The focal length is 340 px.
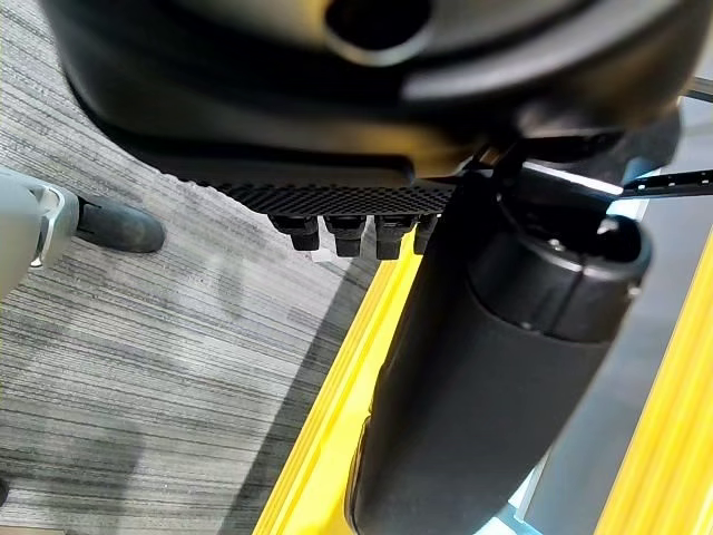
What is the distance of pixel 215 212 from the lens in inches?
21.95

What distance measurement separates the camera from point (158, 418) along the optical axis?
0.555 m

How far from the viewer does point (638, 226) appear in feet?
0.196

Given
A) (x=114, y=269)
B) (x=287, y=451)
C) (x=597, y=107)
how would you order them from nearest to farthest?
1. (x=597, y=107)
2. (x=114, y=269)
3. (x=287, y=451)

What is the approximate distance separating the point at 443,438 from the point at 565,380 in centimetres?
2.8

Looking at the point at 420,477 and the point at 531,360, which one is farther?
the point at 420,477

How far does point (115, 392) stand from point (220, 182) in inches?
23.93

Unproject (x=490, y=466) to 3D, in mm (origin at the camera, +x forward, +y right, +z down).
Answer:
(77, 27, 42)

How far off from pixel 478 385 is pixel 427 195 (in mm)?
50

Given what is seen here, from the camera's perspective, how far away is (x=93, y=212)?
452mm

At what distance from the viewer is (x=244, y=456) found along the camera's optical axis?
64.3 cm

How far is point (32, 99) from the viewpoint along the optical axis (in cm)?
42.3

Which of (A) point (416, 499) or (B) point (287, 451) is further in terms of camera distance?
(B) point (287, 451)

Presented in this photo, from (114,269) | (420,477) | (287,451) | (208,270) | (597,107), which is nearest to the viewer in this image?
(597,107)

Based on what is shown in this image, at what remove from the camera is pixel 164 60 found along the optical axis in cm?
4.2

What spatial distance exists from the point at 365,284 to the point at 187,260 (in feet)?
1.137

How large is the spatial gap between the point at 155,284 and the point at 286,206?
0.530 meters

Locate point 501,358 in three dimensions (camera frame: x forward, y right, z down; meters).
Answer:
(0.061, 0.023, 0.014)

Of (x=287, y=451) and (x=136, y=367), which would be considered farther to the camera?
(x=287, y=451)

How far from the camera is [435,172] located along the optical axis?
0.204 ft

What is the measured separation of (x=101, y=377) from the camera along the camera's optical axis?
0.507m

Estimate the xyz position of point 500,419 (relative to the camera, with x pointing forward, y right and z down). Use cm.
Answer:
(6.9, 2.6, 2.8)
